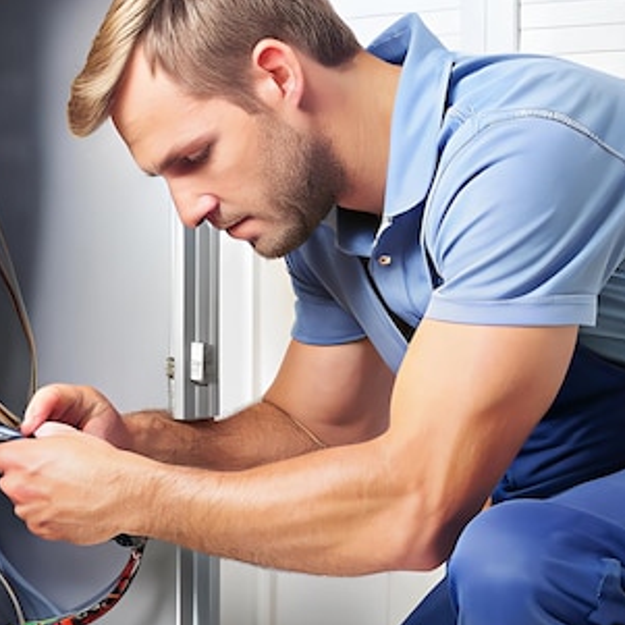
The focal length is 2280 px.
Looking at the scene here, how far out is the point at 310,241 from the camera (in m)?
2.39

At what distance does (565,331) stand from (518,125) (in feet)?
0.64

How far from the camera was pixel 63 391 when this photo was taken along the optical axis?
2.37 m

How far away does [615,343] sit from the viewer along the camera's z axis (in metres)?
2.23

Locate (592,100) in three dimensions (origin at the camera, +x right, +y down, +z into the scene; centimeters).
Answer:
(26, -19, 211)

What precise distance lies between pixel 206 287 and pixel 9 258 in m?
0.30

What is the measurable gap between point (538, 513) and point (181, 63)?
0.55 metres

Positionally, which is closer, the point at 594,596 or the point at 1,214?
the point at 594,596

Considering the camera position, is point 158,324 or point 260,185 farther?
point 158,324

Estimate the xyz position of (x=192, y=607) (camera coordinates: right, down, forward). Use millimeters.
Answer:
(-138, 339, 2609)

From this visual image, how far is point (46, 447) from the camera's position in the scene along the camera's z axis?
2.18 m

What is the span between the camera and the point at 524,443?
7.15 ft

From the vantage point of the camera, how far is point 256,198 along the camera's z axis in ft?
7.20

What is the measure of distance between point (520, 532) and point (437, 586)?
25.0 inches

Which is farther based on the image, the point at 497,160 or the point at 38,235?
the point at 38,235

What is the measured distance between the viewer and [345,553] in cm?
209

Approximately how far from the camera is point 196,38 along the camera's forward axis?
2.17 m

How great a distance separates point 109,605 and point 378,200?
627mm

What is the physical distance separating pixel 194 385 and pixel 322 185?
477 millimetres

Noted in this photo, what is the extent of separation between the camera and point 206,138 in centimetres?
218

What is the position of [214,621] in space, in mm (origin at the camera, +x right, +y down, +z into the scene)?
(-113, 357, 2623)
